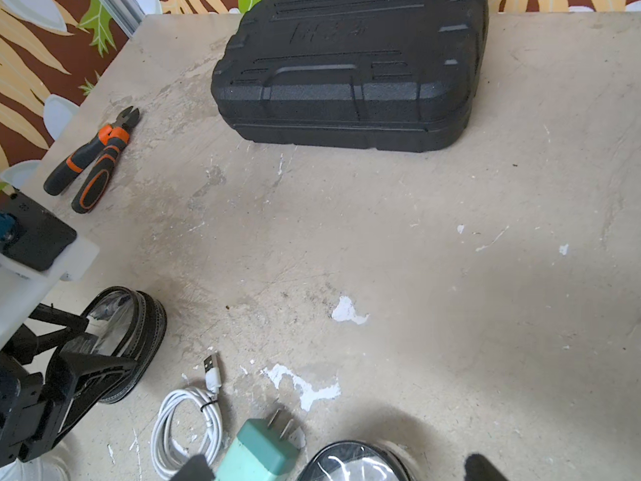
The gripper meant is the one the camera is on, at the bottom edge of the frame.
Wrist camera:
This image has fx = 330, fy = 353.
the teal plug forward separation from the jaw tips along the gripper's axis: 90 mm
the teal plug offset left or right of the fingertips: 52 mm to the left
